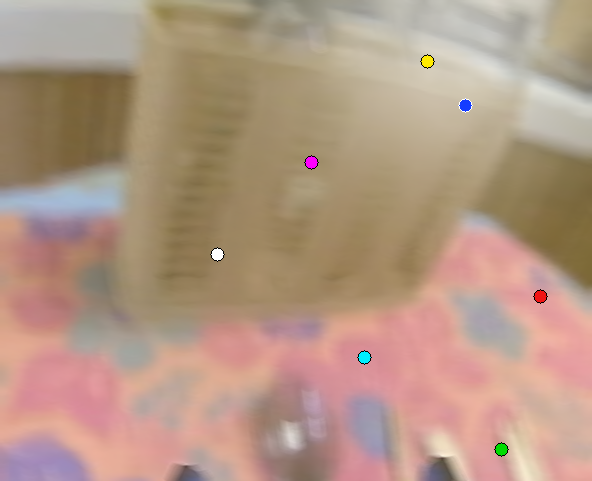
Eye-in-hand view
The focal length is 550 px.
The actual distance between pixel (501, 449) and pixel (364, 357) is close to 9.0 centimetres.
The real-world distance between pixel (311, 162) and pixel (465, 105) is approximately 8.0 centimetres.
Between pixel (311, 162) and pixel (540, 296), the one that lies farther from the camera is pixel (540, 296).
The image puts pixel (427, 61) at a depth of 30.2 centimetres.
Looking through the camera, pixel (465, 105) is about 24.6 centimetres away.
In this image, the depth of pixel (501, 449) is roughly 25.9 centimetres.
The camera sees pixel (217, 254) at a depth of 25.8 centimetres.
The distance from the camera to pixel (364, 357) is 28.9 centimetres.
